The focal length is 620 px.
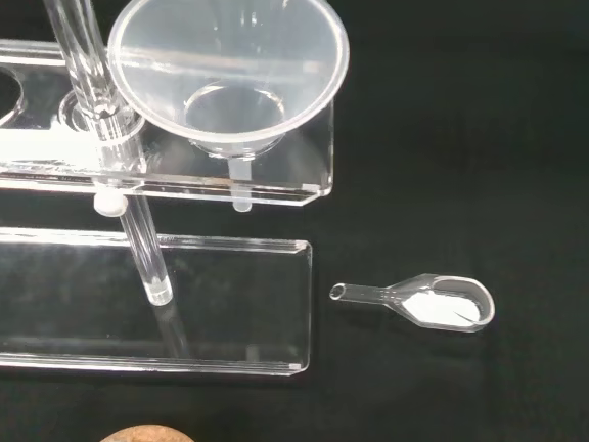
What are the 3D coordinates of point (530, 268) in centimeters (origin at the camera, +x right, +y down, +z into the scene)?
(16.6, 3.4, 43.9)

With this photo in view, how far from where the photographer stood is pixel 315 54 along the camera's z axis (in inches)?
9.96

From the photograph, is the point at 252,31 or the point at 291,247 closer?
the point at 252,31

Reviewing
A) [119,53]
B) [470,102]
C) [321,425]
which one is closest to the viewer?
[119,53]

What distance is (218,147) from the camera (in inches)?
9.64

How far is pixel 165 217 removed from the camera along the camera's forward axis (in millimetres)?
453

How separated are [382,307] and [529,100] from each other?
242 mm

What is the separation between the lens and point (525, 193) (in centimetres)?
47.6

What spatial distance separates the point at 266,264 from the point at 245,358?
2.74 inches

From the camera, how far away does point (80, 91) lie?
0.26 meters

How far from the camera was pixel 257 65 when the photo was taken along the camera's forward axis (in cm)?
26.5

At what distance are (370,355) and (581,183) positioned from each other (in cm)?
22.5

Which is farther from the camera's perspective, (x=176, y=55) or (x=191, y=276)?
(x=191, y=276)

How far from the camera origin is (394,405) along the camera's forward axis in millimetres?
381

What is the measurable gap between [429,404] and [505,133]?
24.2 centimetres

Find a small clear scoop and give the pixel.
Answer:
[425, 303]

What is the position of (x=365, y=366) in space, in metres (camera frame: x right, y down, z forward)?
(0.045, 0.092, 0.394)

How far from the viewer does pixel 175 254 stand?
43.5cm
